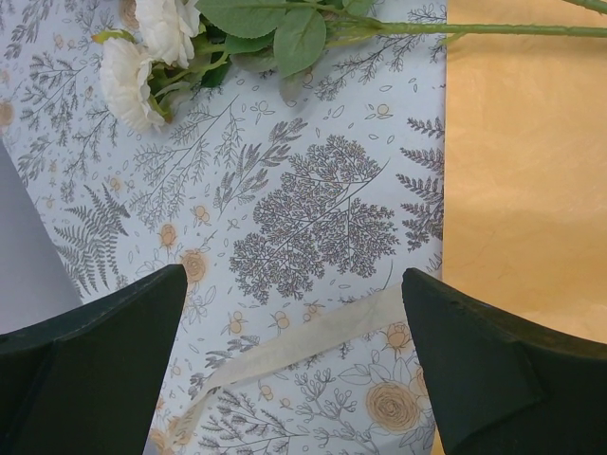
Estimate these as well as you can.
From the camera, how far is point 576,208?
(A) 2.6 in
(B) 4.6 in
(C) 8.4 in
C
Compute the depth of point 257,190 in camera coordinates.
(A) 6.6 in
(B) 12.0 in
B
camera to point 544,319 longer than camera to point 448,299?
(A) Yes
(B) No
A
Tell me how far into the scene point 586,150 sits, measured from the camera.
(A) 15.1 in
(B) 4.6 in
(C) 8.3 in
C
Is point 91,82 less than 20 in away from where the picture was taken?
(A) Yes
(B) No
A
